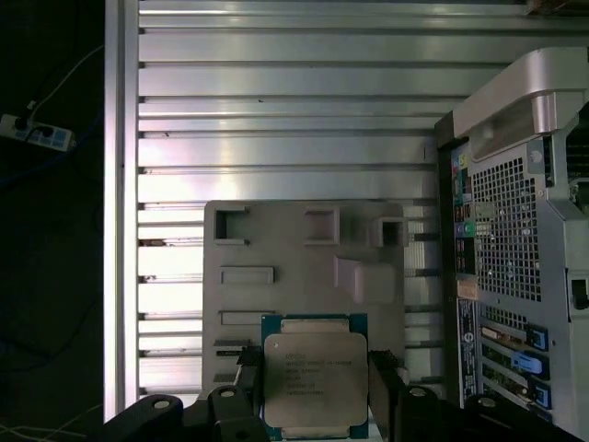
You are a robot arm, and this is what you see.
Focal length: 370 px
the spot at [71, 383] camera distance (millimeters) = 1169
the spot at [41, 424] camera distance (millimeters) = 1163
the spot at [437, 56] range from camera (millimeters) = 417
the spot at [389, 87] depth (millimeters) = 414
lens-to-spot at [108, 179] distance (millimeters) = 394
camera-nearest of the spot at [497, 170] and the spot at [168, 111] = spot at [497, 170]
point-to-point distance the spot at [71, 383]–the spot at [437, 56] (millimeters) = 1364
